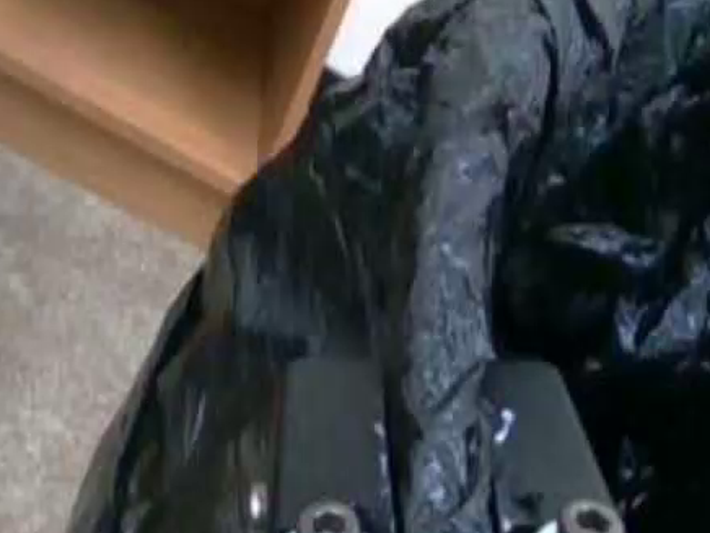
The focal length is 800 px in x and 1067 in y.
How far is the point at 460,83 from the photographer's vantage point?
0.401ft

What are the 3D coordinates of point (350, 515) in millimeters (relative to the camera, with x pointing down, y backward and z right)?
(19, -79, 0)

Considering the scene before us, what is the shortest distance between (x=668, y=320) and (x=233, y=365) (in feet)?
0.412

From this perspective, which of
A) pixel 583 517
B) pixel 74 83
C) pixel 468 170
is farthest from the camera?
pixel 74 83

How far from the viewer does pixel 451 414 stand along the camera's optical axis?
91 mm

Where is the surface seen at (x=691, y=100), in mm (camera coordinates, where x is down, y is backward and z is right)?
(-27, -176, 73)

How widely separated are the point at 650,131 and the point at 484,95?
69mm

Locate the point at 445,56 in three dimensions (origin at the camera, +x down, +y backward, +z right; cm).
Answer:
(-2.5, -12.8, 1.4)

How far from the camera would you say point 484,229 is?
4.31 inches

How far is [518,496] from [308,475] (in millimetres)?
22

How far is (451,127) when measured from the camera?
0.383 ft

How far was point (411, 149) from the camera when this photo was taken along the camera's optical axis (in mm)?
120

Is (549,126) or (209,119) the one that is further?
(209,119)

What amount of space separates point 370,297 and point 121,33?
0.668m

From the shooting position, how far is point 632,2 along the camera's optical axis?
15.9 cm

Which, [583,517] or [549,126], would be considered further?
[549,126]

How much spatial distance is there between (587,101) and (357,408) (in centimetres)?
8.2

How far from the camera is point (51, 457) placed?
490mm

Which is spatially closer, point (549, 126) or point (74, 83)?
point (549, 126)

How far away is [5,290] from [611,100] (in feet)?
1.621

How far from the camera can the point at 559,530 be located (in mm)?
76

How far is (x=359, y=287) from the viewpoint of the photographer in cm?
11.4

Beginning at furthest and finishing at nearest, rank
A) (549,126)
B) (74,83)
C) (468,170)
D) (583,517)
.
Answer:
(74,83) → (549,126) → (468,170) → (583,517)
